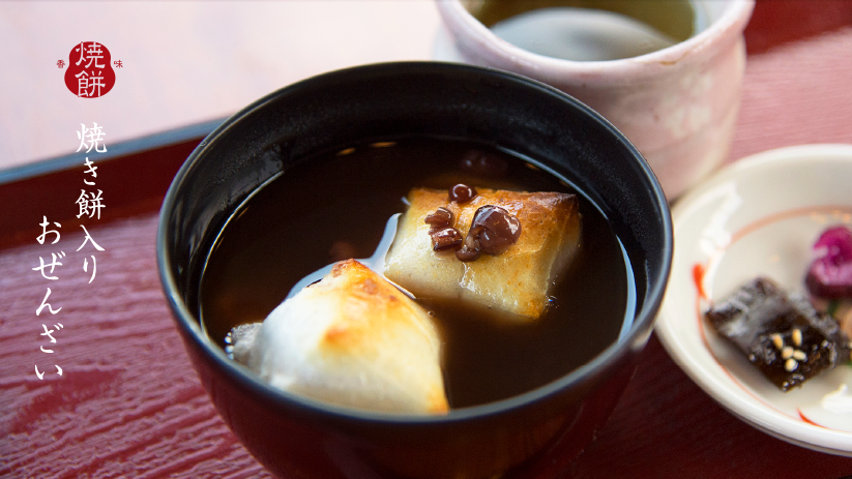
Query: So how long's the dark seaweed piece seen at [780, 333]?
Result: 3.8 centimetres
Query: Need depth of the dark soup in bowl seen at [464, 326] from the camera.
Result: 22.5 centimetres
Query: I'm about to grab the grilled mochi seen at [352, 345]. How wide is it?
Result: 3.7 centimetres
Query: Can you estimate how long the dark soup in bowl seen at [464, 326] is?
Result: 9.9 centimetres
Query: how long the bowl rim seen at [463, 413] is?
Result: 9.8 centimetres
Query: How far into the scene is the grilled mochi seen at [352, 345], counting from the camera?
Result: 19.6 centimetres
